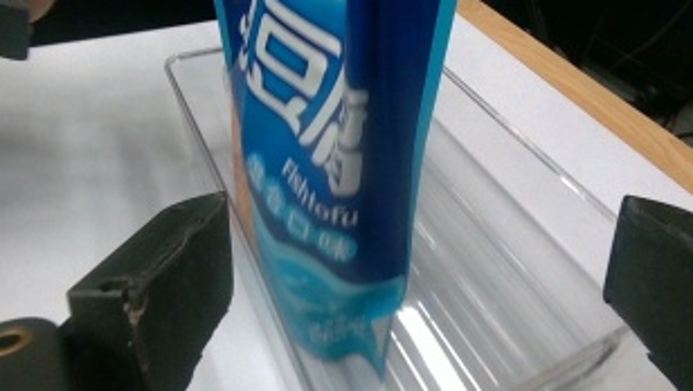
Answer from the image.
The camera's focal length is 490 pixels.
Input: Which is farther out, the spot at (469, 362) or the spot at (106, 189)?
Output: the spot at (106, 189)
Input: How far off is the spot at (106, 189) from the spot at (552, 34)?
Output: 162.6 cm
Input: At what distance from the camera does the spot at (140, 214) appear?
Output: 31.5 cm
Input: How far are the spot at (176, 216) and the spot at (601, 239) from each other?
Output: 29.9 cm
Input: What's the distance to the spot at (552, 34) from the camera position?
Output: 160.8 cm
